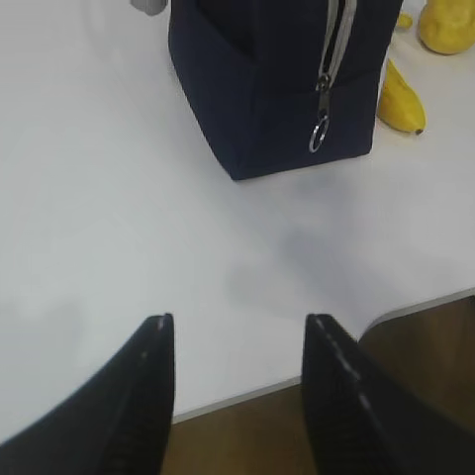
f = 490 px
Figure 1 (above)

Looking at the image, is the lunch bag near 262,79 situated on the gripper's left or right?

Right.

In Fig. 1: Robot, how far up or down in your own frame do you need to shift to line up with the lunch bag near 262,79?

4.1 cm up.

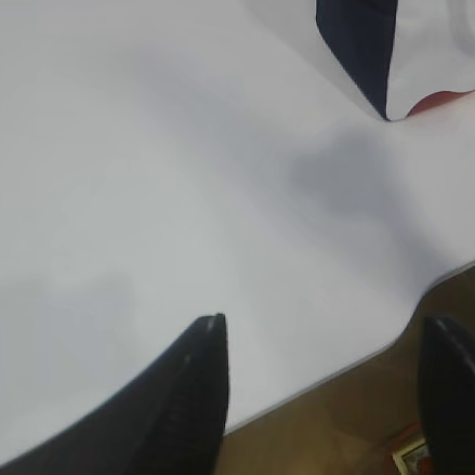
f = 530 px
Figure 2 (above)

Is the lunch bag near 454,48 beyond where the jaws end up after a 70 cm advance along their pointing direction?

No.

